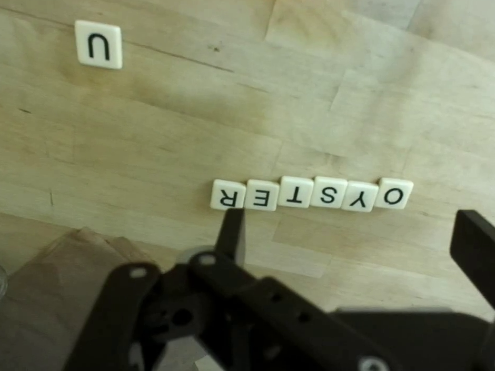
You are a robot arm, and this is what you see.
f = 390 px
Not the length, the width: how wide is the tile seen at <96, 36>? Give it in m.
Approximately 0.020 m.

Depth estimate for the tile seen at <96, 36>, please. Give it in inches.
6.7 in.

